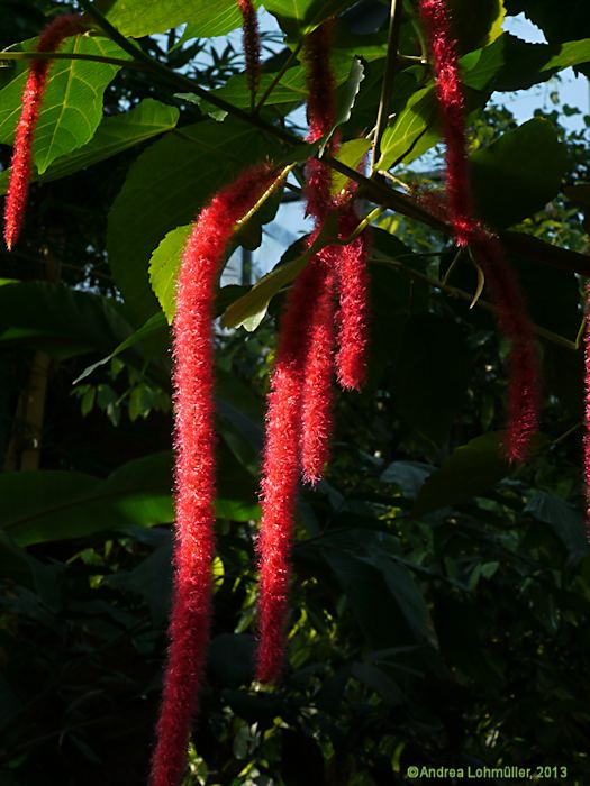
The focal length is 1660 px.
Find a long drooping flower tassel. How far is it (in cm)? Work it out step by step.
Location: (320, 262)
Edge pixels: (314, 481), (324, 23)
Span in the image = √((324 − 314)² + (481 − 23)²) = 458 px
Physical span ≈ 25.0 cm
Distance = focal length × physical span / span in the image = 1660 × 25.0 / 458 = 90.6 cm
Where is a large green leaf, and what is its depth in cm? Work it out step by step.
Location: (172, 197)
Edge pixels: (114, 275), (230, 120)
Span in the image = √((230 − 114)² + (275 − 120)²) = 194 px
Physical span ≈ 13.4 cm
Distance = focal length × physical span / span in the image = 1660 × 13.4 / 194 = 114.7 cm
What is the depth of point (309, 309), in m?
0.89
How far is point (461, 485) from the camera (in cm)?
126.8
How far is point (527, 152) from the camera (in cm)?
111.3
